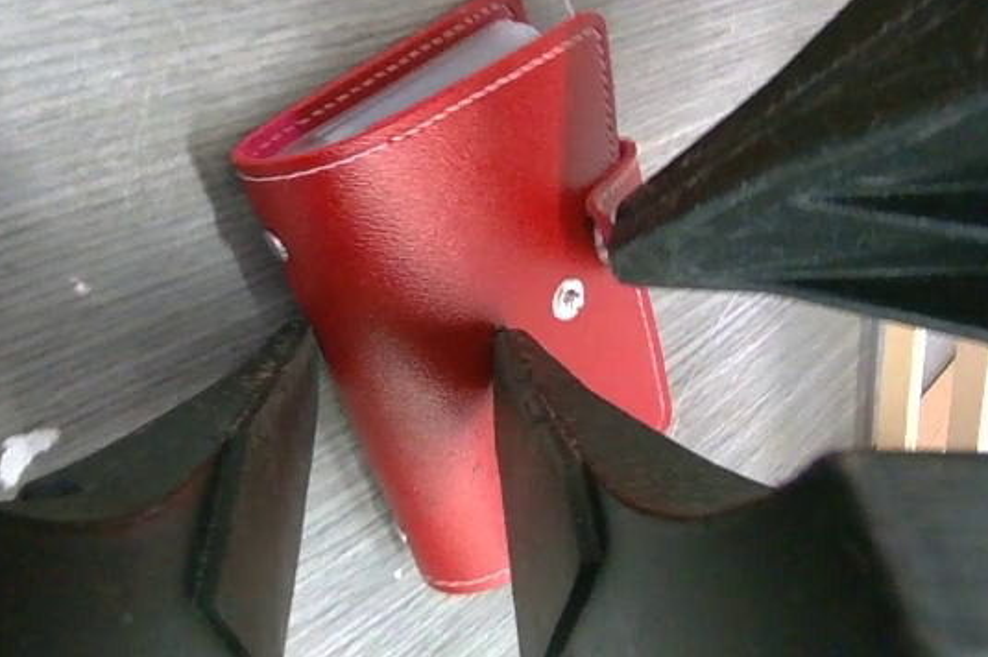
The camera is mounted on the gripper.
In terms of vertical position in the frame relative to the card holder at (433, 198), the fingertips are further down.
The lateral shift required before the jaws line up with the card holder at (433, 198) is 6 mm right.
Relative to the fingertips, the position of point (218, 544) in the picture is lower.
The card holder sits 133 mm from the camera.
